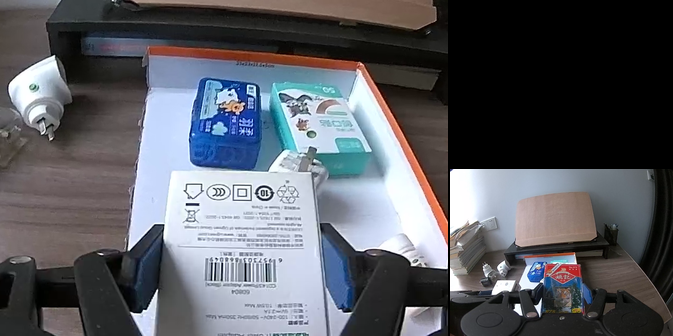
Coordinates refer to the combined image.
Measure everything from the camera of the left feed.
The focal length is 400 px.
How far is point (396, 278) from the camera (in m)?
0.09
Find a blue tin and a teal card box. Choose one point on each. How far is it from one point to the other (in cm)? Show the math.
Blue tin: pixel (227, 123), depth ≈ 33.2 cm
Teal card box: pixel (320, 128), depth ≈ 34.6 cm
Difference across the image ≈ 8.1 cm
Depth difference = 34.6 − 33.2 = 1.4 cm
Straight-line distance = √(difference across the image² + depth difference²) = √(8.1² + 1.4²) = 8.2 cm
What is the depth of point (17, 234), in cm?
26.2
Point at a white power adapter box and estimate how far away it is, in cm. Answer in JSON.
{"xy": [245, 248], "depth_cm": 13.4}
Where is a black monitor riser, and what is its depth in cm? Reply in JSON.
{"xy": [263, 25], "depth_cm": 39.2}
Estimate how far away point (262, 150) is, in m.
0.36
